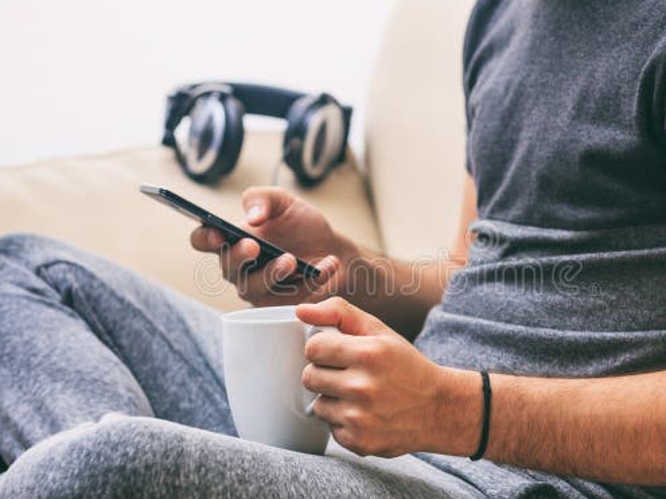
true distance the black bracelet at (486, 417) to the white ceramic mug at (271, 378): 126mm
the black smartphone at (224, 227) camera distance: 710mm
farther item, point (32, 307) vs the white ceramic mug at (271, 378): point (32, 307)
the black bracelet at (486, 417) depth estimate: 634mm
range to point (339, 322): 618mm
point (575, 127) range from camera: 766mm
